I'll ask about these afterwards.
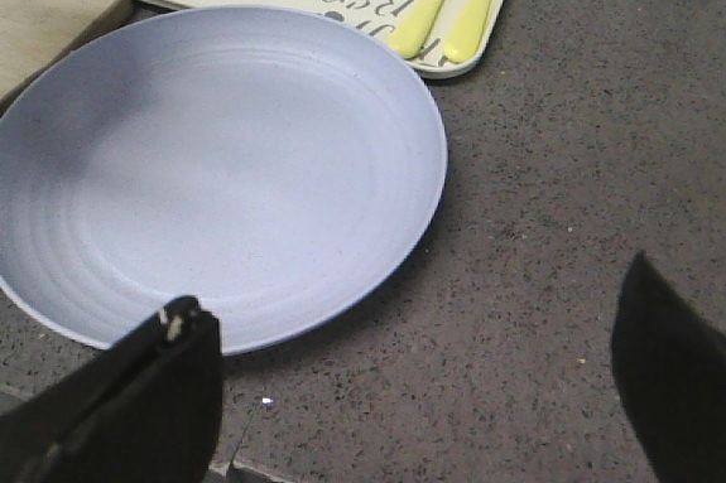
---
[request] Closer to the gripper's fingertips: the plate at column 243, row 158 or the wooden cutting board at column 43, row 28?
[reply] plate
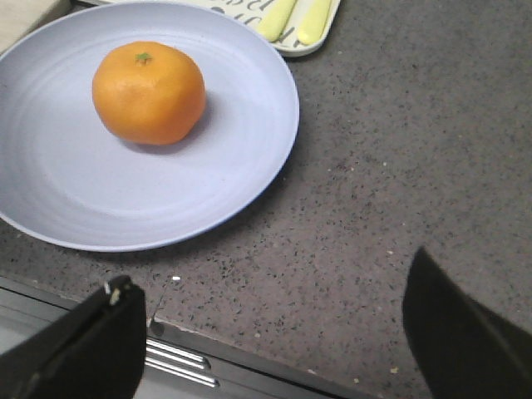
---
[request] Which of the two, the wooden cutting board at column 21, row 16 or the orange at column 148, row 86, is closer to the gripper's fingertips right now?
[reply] orange
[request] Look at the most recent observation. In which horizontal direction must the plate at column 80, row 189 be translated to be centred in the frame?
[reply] right
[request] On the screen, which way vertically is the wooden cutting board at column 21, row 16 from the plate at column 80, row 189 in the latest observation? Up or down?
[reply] up
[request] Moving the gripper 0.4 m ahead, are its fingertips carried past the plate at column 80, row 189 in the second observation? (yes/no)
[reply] Yes
